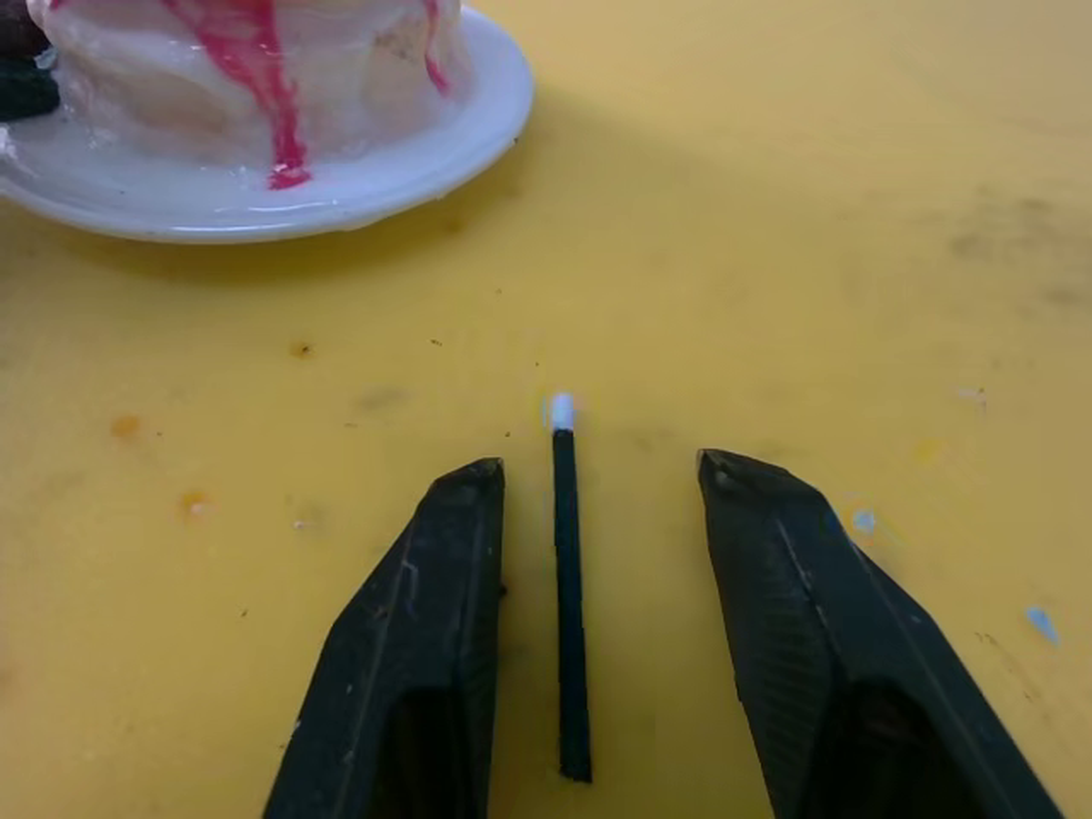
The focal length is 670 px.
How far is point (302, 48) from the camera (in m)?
0.116
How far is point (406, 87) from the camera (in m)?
0.131
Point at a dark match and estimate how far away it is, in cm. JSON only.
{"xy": [567, 596], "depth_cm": 9.3}
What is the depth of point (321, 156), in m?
0.128
